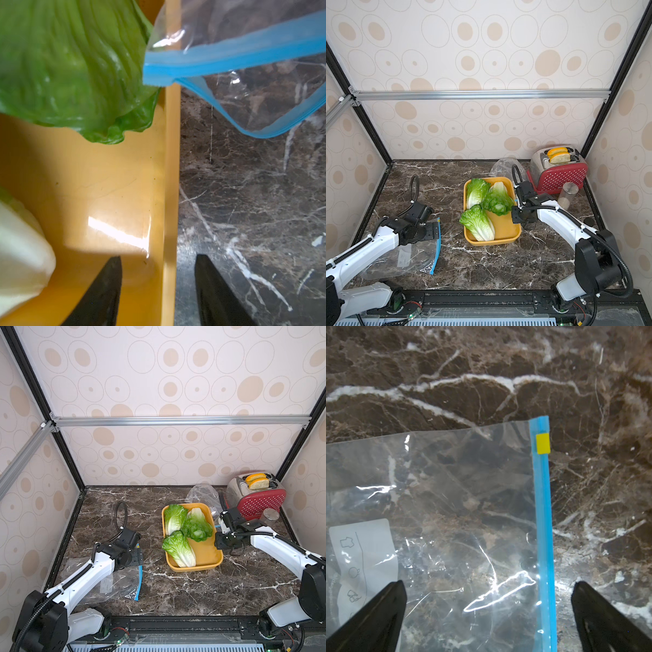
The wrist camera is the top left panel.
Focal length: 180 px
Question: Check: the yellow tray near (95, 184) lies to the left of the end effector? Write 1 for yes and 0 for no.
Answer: 1

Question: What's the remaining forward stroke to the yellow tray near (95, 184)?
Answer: 9.1 cm.

